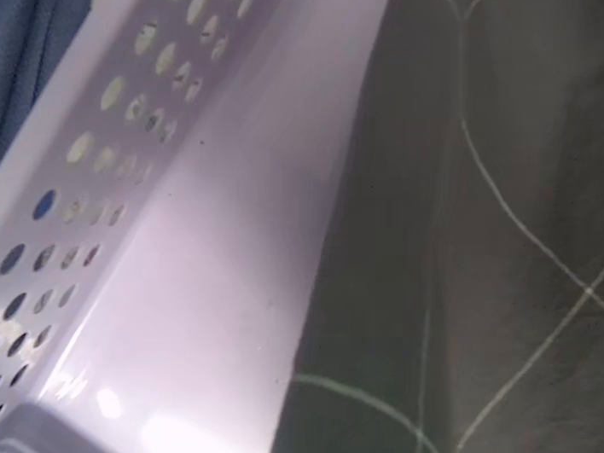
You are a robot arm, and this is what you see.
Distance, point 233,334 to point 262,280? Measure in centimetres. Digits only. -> 2.1
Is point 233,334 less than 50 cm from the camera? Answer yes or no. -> Yes.
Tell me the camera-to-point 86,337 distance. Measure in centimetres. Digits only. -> 20.5
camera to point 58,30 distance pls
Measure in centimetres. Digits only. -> 20.3
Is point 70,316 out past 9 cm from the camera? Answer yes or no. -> Yes.
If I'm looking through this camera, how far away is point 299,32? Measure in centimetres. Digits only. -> 20.5
